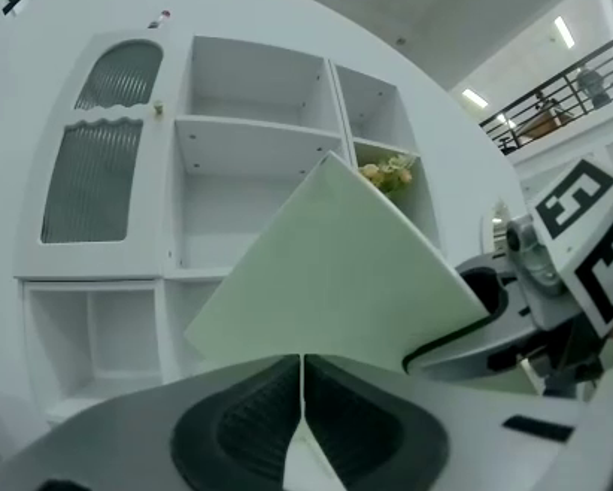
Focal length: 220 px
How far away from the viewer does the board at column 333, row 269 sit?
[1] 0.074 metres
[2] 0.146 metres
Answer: [2] 0.146 metres
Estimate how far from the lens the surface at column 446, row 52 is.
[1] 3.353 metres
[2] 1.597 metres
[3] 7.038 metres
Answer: [1] 3.353 metres
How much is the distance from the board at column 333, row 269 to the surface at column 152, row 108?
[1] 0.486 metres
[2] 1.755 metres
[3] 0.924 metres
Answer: [1] 0.486 metres
